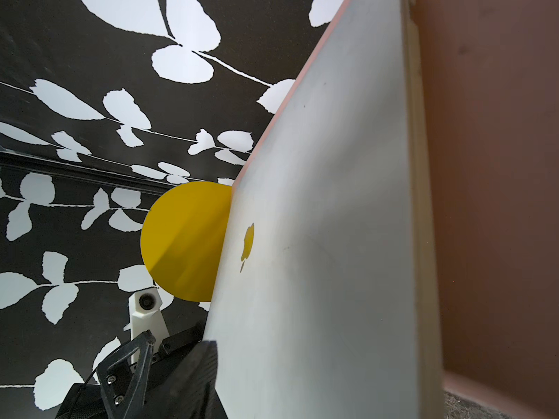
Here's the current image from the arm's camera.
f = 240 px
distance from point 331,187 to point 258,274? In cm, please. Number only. 11
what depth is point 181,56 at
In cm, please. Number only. 32
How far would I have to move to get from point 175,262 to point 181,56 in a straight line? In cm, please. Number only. 28
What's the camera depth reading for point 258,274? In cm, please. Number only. 20
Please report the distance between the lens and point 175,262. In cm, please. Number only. 39
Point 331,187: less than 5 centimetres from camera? Nope.
